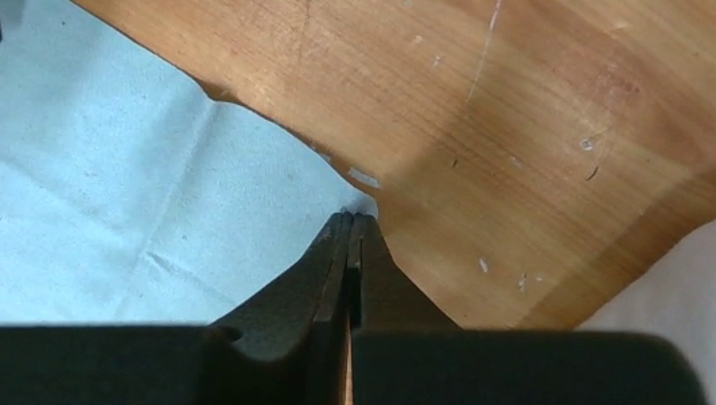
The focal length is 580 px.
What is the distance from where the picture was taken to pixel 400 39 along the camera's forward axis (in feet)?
0.43

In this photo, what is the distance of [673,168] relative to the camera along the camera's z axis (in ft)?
0.43

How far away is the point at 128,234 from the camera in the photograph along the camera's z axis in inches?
6.71

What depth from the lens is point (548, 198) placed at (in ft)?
0.46

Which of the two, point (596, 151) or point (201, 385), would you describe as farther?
point (596, 151)

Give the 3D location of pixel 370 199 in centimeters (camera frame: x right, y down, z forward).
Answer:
(0.3, -0.1, 14.9)

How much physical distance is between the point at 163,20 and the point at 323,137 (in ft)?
0.16

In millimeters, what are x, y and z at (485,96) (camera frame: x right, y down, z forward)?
(30, -25, 133)

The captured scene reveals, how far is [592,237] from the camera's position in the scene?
0.461ft

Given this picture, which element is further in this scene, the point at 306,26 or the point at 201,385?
the point at 306,26

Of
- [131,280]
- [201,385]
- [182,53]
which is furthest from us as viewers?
[131,280]

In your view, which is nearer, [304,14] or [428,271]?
[304,14]

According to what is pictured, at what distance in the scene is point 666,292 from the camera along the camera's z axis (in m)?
0.12

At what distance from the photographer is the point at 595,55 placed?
124 millimetres

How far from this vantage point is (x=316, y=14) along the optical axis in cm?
13.3

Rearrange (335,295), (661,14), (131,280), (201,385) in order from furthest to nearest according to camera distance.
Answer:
(131,280), (661,14), (335,295), (201,385)

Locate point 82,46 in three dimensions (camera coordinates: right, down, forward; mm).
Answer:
(-72, -41, 150)

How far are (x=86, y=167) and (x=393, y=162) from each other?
0.09 meters

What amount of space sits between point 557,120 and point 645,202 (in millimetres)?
29

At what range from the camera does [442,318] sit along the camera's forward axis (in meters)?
0.08

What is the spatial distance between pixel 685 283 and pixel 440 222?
0.06m

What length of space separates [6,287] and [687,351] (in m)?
0.19

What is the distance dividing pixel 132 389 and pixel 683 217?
0.14m
